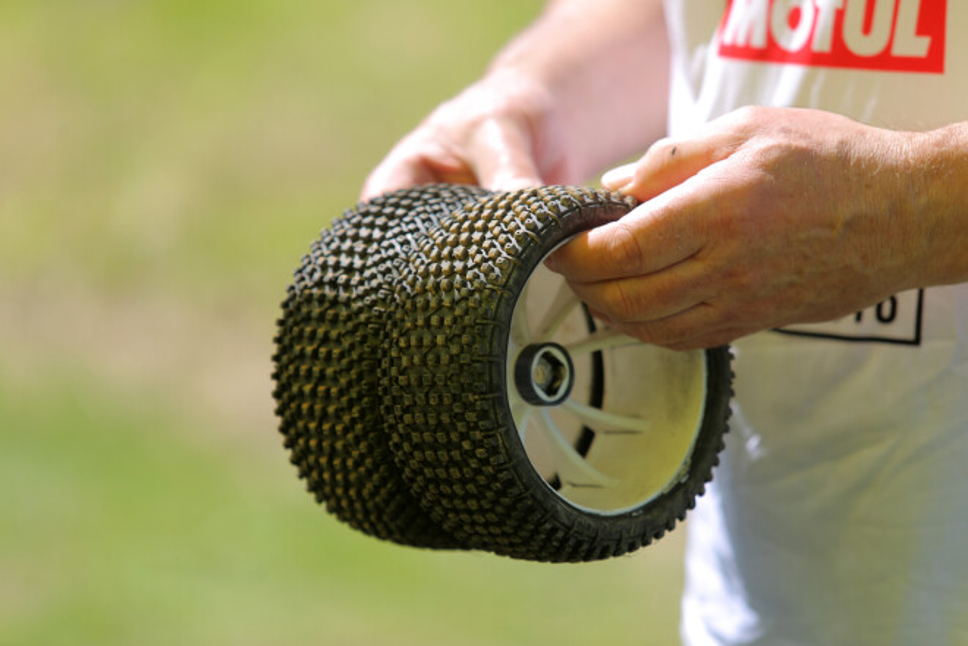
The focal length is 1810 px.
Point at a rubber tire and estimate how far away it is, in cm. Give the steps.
Pixel: (474, 386)
Edge pixels: (456, 213), (559, 560)
Size in pixels = sqrt((559 - 456)^2 + (560 - 213)^2) = 362 px
True size ≈ 10.7 cm
Depth = focal length * true size / size in pixels = 1810 * 10.7 / 362 = 53.5 cm
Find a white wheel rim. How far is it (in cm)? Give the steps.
Pixel: (624, 413)
Edge pixels: (527, 281), (659, 495)
Size in pixels = sqrt((659 - 527)^2 + (495 - 281)^2) = 251 px
True size ≈ 8.2 cm
Depth = focal length * true size / size in pixels = 1810 * 8.2 / 251 = 59.1 cm
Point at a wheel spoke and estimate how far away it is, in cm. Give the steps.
Pixel: (606, 419)
Edge pixels: (562, 407), (649, 429)
Size in pixels = sqrt((649 - 562)^2 + (429 - 407)^2) = 90 px
True size ≈ 2.9 cm
Depth = focal length * true size / size in pixels = 1810 * 2.9 / 90 = 58.3 cm
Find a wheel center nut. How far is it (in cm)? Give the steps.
Pixel: (544, 375)
Edge pixels: (540, 344), (549, 405)
Size in pixels = sqrt((549 - 540)^2 + (405 - 344)^2) = 62 px
True size ≈ 1.9 cm
Depth = focal length * true size / size in pixels = 1810 * 1.9 / 62 = 55.5 cm
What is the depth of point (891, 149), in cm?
51.9
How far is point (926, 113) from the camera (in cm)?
56.7
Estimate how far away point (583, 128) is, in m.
0.676
